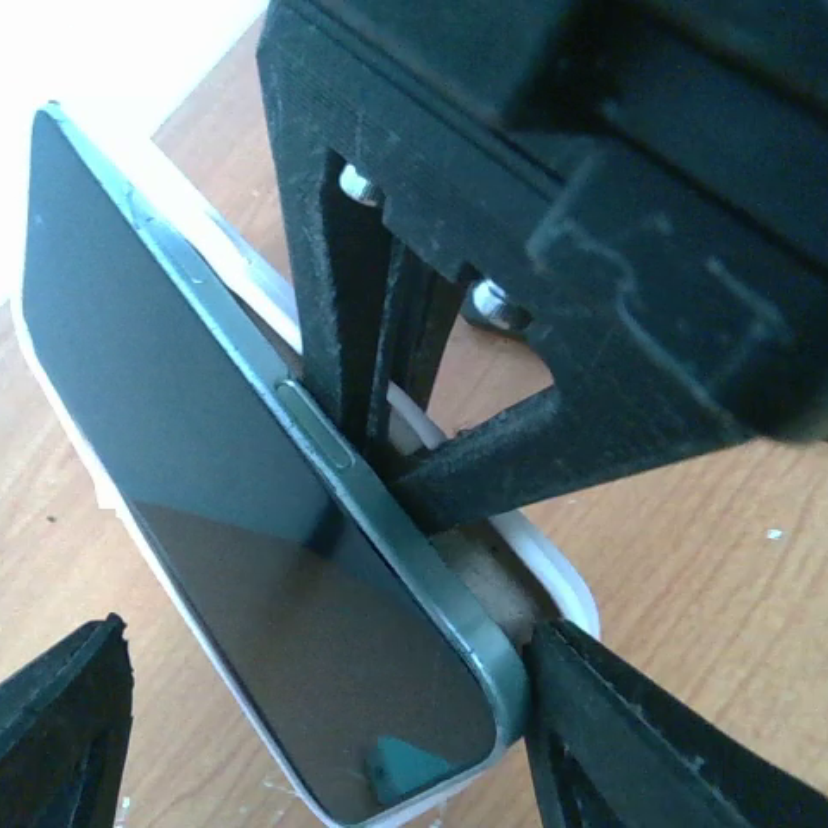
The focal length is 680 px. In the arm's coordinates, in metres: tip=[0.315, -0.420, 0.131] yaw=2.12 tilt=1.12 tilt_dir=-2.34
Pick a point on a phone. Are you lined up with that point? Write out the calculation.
Phone: at (366, 664)
Where the gripper would land if lowered straight down: (362, 683)
Gap right in the picture: about 0.002 m
Gap up in the picture: about 0.003 m
Picture right, in the arm's axes = (cos(yaw), sin(yaw)) = (cos(2.12), sin(2.12)) = (-0.522, 0.853)
Picture up, in the arm's axes = (-sin(yaw), cos(yaw)) = (-0.853, -0.522)
Move = gap right * picture right + gap up * picture up = 0.002 * (-0.522, 0.853) + 0.003 * (-0.853, -0.522) = (-0.004, 0.000) m
Goal = tip + move = (0.315, -0.420) + (-0.004, 0.000) = (0.311, -0.420) m
Distance to move = sqrt((-0.004)^2 + 0.000^2) = 0.004 m
Lined up (within 0.02 m)? 0.004 < 0.02, so yes
